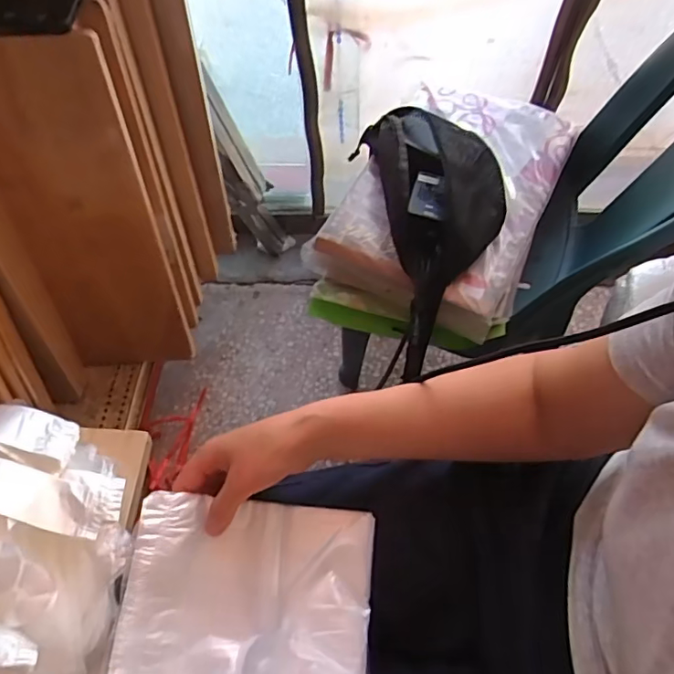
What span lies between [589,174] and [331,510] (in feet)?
1.997

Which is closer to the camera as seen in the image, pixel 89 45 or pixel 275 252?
pixel 89 45

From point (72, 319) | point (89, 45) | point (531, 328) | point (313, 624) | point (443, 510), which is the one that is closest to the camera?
point (313, 624)

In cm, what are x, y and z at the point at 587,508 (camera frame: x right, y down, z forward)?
(20.4, 13.9, 44.3)

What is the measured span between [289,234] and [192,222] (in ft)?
1.078

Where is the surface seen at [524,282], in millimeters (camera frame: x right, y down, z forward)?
(264, -76, 765)

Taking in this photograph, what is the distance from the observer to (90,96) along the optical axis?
63.3cm

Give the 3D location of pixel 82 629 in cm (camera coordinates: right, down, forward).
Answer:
(-21.6, 24.9, 46.3)

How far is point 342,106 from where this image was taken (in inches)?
34.97

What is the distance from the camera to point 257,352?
1.076 meters

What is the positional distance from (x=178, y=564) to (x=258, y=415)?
564 mm

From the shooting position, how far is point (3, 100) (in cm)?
59.5

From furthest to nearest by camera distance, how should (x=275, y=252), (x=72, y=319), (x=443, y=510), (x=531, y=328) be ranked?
(x=275, y=252) > (x=72, y=319) > (x=531, y=328) > (x=443, y=510)

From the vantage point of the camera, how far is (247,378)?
3.436 ft

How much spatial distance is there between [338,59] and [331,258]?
12.84 inches

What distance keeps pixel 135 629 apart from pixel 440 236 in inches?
19.55

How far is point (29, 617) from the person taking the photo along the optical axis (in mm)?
430

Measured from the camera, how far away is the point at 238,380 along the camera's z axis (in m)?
1.046

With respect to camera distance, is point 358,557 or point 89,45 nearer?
point 358,557

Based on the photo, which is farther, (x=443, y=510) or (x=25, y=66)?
(x=25, y=66)

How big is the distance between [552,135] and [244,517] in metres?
0.631

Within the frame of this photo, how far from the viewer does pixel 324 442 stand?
0.447 metres

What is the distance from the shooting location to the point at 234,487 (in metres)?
0.435
